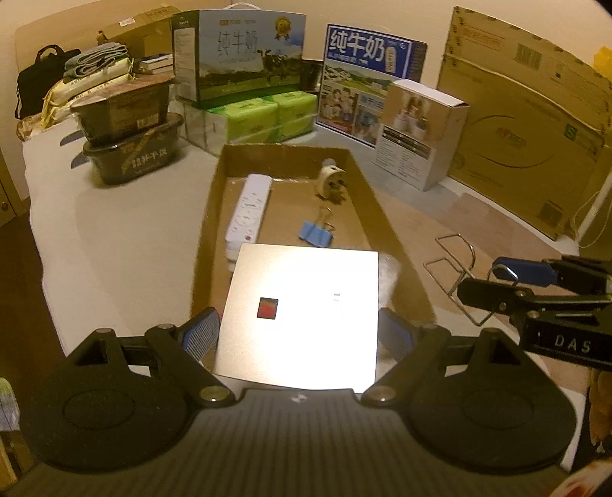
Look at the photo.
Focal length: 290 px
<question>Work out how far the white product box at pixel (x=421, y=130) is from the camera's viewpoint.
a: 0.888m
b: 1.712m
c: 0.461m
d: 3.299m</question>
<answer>c: 0.461m</answer>
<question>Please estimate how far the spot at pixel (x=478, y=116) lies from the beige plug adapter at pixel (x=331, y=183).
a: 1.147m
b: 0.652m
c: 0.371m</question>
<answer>c: 0.371m</answer>
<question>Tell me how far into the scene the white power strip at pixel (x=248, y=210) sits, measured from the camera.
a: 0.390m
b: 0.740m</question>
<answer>a: 0.390m</answer>
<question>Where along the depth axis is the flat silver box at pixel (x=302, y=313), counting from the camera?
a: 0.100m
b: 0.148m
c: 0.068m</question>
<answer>b: 0.148m</answer>
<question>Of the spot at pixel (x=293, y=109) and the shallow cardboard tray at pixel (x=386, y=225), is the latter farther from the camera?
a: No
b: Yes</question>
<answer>a: No</answer>
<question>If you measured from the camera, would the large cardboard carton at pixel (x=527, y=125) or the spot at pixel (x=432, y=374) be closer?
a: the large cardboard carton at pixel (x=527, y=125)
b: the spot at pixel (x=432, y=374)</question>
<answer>b: the spot at pixel (x=432, y=374)</answer>
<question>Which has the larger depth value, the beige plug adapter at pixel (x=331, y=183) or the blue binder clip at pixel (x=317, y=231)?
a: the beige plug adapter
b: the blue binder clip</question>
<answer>a: the beige plug adapter</answer>
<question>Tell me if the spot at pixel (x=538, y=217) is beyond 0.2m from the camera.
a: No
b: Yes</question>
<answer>b: Yes</answer>
